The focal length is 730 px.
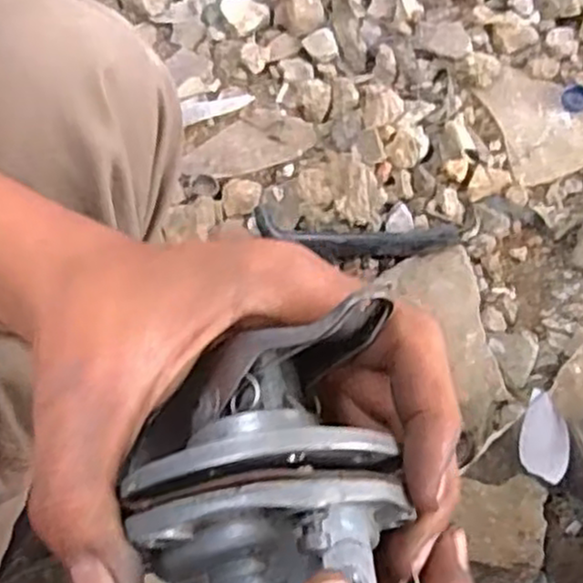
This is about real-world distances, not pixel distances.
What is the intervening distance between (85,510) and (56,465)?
1.3cm

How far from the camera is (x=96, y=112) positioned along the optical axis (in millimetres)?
311

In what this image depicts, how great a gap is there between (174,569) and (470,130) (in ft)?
2.305

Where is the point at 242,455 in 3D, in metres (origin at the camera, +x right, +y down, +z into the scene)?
(-0.010, 0.037, 0.159)

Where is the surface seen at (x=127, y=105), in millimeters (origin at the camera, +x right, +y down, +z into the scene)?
(-66, -75, 320)

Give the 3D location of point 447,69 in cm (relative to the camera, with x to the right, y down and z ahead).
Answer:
(17.7, -24.3, 82.6)

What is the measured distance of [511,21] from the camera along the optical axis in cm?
82.4

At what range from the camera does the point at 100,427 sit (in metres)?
0.176

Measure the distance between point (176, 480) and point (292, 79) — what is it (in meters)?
0.720

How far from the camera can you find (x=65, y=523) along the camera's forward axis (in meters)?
0.163

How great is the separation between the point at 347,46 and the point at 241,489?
0.756 meters

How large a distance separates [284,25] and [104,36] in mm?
559

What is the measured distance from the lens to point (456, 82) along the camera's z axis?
819 millimetres

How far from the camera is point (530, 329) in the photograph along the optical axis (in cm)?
72.6

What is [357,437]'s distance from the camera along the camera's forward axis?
168mm

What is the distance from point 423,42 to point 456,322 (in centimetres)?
33.2

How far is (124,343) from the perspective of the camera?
0.191m

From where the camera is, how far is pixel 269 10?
84.5 cm
